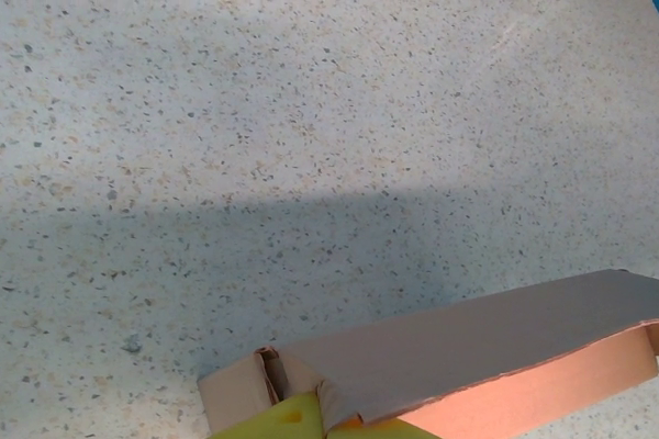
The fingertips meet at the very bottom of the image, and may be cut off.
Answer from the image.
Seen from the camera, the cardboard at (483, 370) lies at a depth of 104 millimetres.
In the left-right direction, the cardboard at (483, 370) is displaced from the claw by 39 millimetres right.
